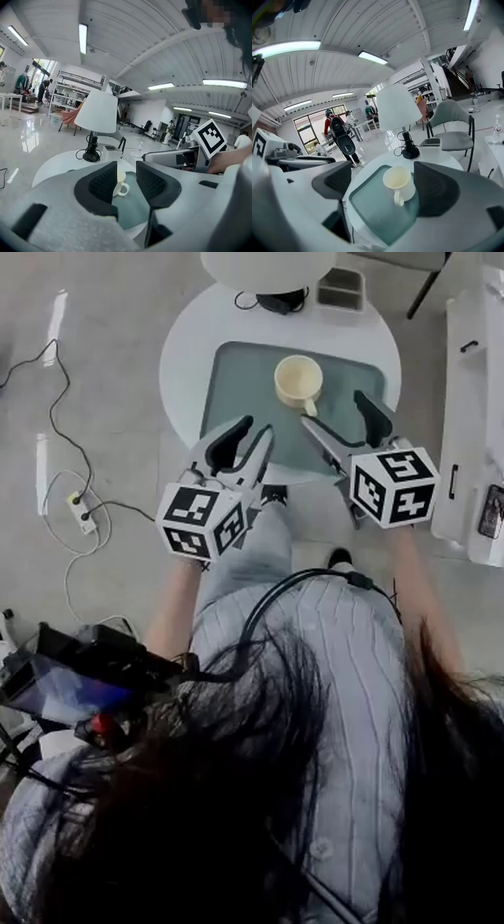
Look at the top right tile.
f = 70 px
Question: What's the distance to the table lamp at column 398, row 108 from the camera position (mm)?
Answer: 265 mm

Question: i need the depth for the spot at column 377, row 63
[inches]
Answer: 97.7 in

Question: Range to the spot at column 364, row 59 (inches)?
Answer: 81.3 in

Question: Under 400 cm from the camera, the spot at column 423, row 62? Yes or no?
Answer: yes

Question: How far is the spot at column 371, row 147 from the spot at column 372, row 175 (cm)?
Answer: 206.2 cm

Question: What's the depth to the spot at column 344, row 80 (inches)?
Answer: 112.8 in

